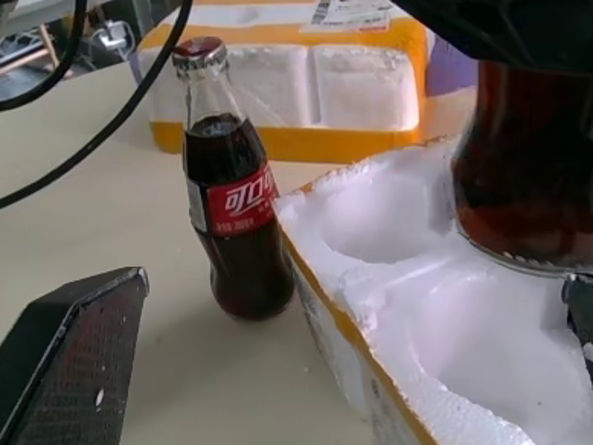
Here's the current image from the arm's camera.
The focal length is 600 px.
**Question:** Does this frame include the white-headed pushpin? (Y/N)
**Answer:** N

**Question:** What's the distance between the spot at <287, 218> and the desk at pixel <176, 409> (centimeters)?
**Answer:** 12.6 cm

**Question:** How far off is the spot at <80, 325> from whoever took this picture (centimeters)?
**Answer:** 6.9 cm

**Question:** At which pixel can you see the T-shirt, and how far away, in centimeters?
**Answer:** not in frame

